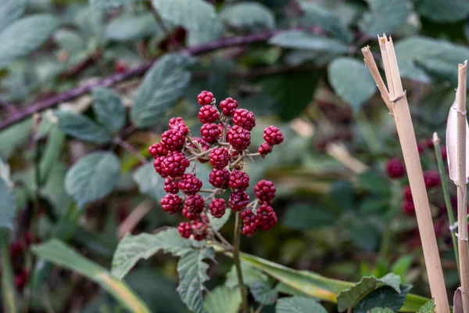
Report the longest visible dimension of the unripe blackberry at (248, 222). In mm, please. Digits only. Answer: 14
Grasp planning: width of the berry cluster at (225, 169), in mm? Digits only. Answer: 63
